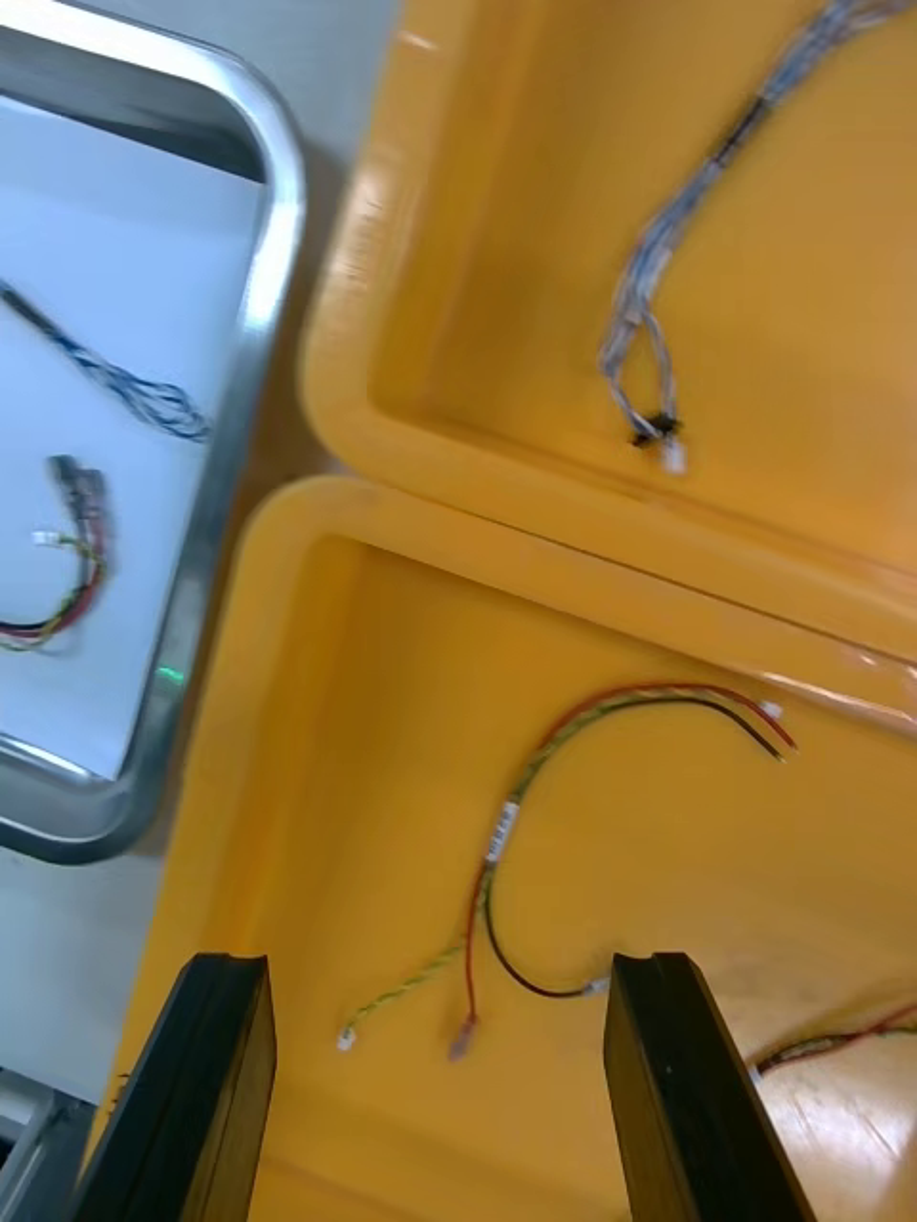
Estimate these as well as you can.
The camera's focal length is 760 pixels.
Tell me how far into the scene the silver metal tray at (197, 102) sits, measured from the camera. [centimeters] 21.1 centimeters
